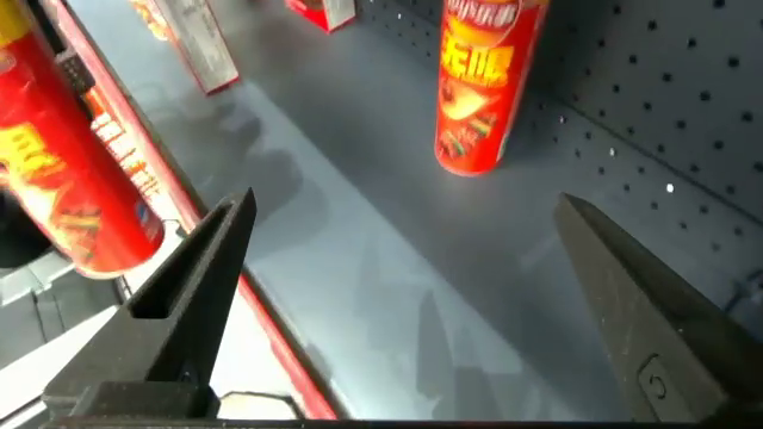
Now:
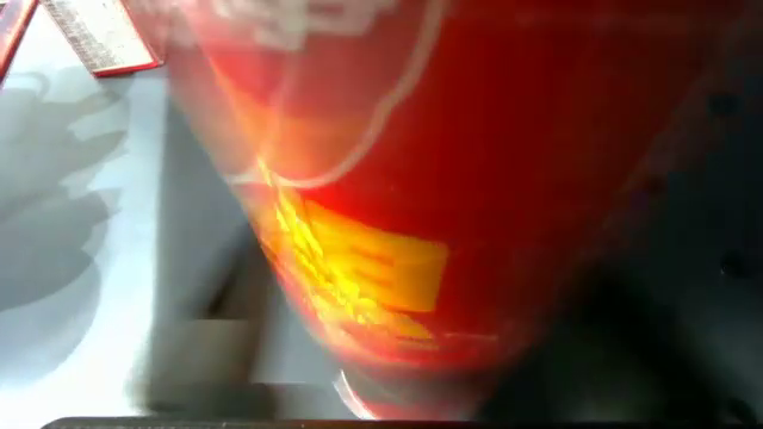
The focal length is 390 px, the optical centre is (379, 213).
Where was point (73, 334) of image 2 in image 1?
[315, 205]
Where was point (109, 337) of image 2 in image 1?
[334, 199]
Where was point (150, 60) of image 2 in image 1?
[237, 75]
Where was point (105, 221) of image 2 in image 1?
[286, 160]
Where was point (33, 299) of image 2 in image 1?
[282, 201]
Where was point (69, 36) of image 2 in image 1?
[196, 73]
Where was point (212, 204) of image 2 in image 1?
[337, 133]
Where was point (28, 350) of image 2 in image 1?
[300, 217]
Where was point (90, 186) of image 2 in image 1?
[261, 149]
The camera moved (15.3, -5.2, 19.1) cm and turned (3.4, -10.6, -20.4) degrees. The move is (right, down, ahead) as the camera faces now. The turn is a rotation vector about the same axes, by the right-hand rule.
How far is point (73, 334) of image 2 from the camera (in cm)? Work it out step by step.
In image 1: (315, 205)
Lens distortion: small
With the camera's turn undone = (315, 205) rotated by (-3.4, 10.6, 20.4) degrees = (389, 219)
Shift in x = 389 - 73 = 316 px
Pixels from centre = 389 - 379 = 10 px
Depth = (focal length * move right - pixels from centre * move ahead) / shift = (390 * 15.3 - 10 * 19.1) / 316 = (5967 - 191) / 316 = 5776 / 316 = 18.3 cm
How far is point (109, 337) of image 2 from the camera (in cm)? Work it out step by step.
In image 1: (334, 199)
Lens distortion: small
With the camera's turn undone = (334, 199) rotated by (-3.4, 10.6, 20.4) degrees = (408, 220)
Shift in x = 408 - 109 = 299 px
Pixels from centre = 408 - 379 = 29 px
Depth = (focal length * move right - pixels from centre * move ahead) / shift = (390 * 15.3 - 29 * 19.1) / 299 = (5967 - 553.9) / 299 = 5413.1 / 299 = 18.1 cm
